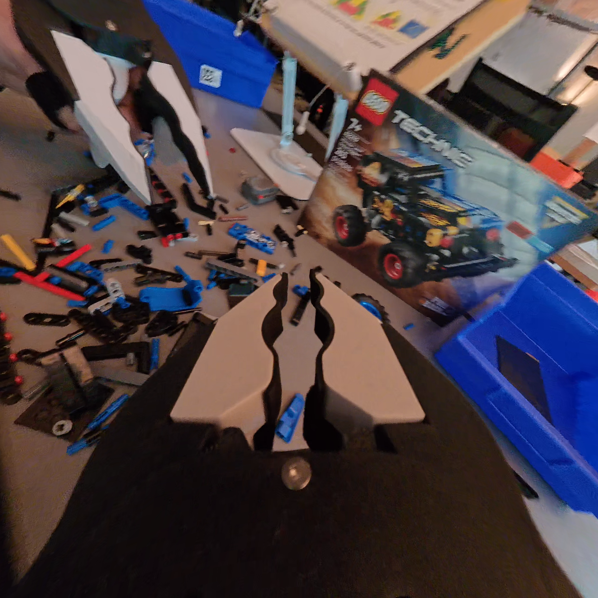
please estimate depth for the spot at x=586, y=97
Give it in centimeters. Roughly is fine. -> 404 centimeters.
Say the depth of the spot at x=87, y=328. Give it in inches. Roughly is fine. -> 7 inches.
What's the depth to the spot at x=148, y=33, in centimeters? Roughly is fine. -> 19 centimeters.
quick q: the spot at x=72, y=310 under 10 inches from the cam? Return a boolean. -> True
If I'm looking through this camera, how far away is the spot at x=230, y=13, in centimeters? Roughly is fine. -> 202 centimeters.
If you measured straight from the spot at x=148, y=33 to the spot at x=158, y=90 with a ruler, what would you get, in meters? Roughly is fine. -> 0.04 meters.
